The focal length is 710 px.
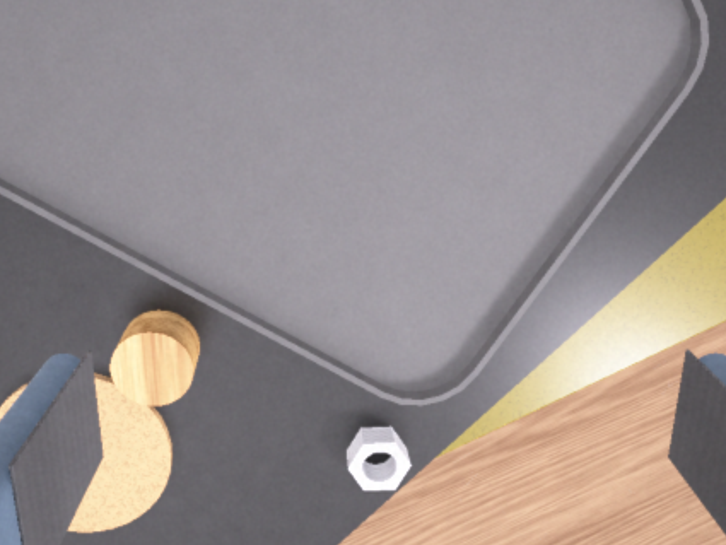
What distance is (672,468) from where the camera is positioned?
1160 millimetres

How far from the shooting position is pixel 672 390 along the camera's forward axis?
3.637 ft

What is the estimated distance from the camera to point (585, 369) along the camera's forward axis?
34.9 cm

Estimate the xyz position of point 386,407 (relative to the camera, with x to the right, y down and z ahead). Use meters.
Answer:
(0.011, 0.064, 0.346)

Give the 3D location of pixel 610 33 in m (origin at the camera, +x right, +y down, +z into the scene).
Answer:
(0.101, -0.098, 0.289)

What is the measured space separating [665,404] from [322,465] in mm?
905

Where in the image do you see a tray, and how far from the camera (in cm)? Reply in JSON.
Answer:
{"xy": [279, 64], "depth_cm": 28.1}

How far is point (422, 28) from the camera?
281 millimetres

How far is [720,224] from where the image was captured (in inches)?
12.92

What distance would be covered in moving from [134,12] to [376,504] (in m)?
0.258

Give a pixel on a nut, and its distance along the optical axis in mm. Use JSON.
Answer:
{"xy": [383, 470], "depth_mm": 351}

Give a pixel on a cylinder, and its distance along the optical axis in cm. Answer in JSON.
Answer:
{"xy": [156, 357], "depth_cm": 30.0}

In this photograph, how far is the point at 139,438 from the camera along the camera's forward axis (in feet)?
1.098

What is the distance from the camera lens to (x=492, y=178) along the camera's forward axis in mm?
307

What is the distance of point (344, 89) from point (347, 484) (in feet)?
0.637

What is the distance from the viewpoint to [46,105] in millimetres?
277
